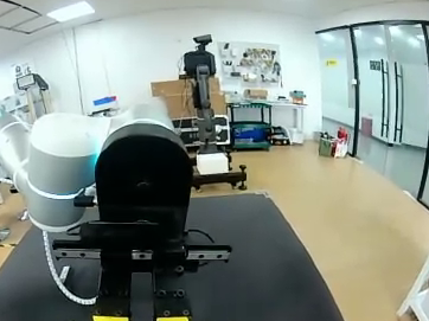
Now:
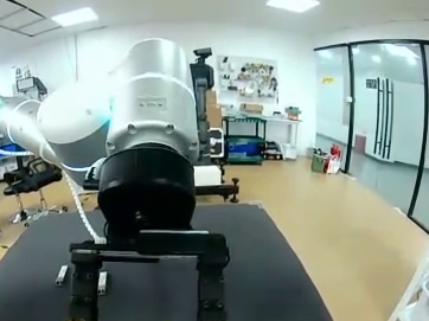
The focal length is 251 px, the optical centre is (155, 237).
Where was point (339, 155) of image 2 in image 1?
[346, 139]
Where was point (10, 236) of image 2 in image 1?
[18, 233]
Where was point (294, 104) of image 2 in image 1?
[298, 88]
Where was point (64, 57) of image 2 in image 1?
[63, 52]
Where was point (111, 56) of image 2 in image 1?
[110, 49]
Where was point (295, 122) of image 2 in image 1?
[300, 106]
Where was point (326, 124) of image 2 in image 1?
[332, 108]
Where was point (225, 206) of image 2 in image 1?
[230, 196]
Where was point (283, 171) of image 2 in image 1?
[291, 156]
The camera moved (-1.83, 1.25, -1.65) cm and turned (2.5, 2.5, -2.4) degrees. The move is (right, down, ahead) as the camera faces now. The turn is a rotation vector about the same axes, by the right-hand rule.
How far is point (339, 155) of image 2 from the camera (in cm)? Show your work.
In image 1: (346, 139)
Lens distortion: too large to triangulate
Estimated depth ≈ 304.9 cm
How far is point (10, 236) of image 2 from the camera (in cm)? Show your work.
In image 1: (18, 233)
Lens distortion: too large to triangulate
Estimated depth ≈ 229.8 cm
